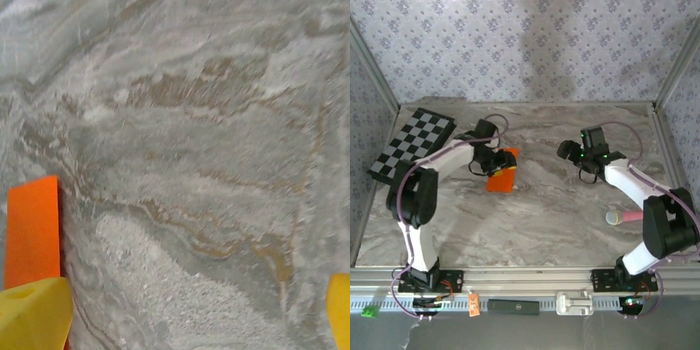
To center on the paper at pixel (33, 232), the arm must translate left.
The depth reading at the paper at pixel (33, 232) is 12 inches.
